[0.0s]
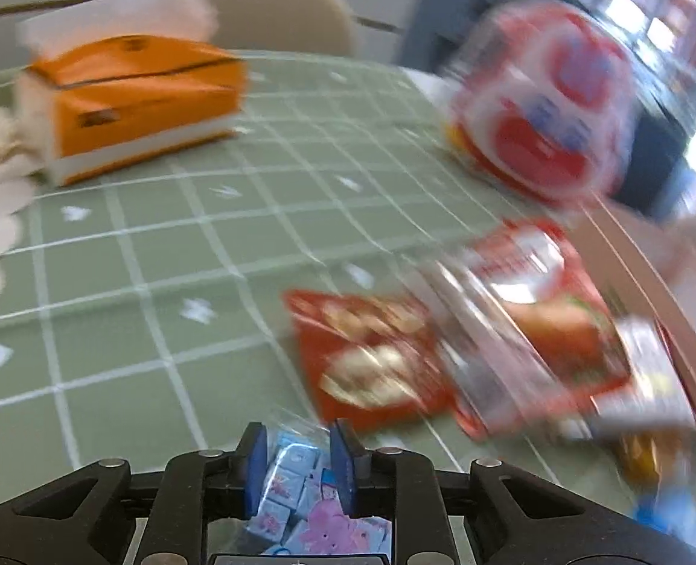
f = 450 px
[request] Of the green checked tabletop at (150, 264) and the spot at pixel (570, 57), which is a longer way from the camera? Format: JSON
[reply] {"value": "spot at pixel (570, 57)"}
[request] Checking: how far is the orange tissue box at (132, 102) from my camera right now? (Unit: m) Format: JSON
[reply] {"value_m": 0.250}
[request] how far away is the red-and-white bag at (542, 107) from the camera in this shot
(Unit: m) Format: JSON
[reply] {"value_m": 0.387}
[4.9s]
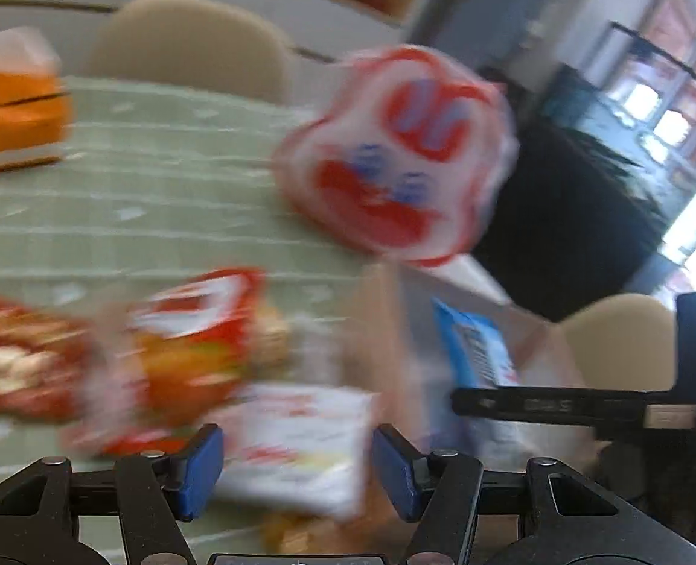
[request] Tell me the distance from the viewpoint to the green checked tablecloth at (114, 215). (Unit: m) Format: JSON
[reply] {"value_m": 0.330}
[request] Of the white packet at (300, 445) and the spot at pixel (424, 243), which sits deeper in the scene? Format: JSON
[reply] {"value": "spot at pixel (424, 243)"}
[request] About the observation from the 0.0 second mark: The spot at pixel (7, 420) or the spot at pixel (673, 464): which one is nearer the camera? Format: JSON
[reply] {"value": "spot at pixel (7, 420)"}
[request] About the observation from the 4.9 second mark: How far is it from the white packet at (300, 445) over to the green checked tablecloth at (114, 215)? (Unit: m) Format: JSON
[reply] {"value_m": 0.243}
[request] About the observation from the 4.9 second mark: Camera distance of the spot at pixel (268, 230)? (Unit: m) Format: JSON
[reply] {"value_m": 0.410}
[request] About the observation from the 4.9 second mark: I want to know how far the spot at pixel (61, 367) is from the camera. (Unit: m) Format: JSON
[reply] {"value_m": 0.208}
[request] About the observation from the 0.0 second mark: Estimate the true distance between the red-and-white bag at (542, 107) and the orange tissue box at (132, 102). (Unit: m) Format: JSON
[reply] {"value_m": 0.356}
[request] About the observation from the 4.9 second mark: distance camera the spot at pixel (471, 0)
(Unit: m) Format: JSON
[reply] {"value_m": 2.524}
